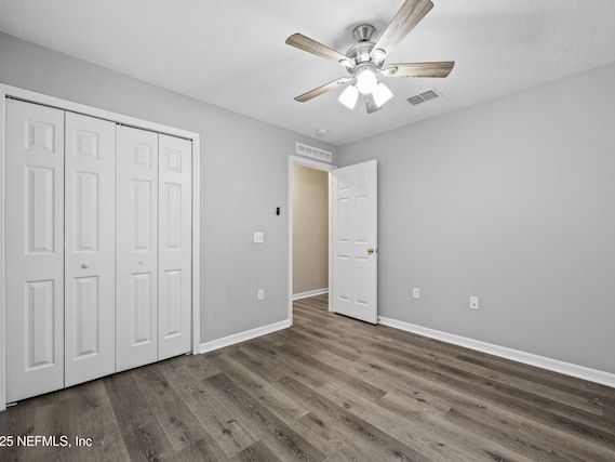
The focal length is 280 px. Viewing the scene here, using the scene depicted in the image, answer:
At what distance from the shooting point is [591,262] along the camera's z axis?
2241 millimetres

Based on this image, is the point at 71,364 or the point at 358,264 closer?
the point at 71,364

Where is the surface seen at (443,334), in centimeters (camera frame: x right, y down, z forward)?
(154, 117, 311)

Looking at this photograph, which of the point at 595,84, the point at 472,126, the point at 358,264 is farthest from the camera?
the point at 358,264

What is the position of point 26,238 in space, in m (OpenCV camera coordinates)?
(-1.98, 0.05, 2.10)

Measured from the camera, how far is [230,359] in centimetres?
275

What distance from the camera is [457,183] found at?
9.97 ft

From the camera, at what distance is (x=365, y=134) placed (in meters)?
3.85

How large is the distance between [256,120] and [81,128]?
1669 millimetres

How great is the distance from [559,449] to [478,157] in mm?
2451

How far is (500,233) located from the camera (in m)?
2.72

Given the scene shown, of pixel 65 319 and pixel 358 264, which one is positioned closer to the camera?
pixel 65 319

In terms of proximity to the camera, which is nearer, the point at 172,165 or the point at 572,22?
the point at 572,22

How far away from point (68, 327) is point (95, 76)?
2.00 meters

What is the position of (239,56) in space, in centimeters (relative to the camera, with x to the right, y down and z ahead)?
(-52, -135, 222)

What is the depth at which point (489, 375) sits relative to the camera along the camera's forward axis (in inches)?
91.7

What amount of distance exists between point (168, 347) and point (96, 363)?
54 cm

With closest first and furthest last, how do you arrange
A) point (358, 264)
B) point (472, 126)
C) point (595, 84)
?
point (595, 84), point (472, 126), point (358, 264)

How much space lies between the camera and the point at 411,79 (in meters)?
2.44

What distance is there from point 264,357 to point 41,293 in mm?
1813

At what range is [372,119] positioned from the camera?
3.32 metres

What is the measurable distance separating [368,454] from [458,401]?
878 millimetres

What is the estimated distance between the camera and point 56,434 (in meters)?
1.76
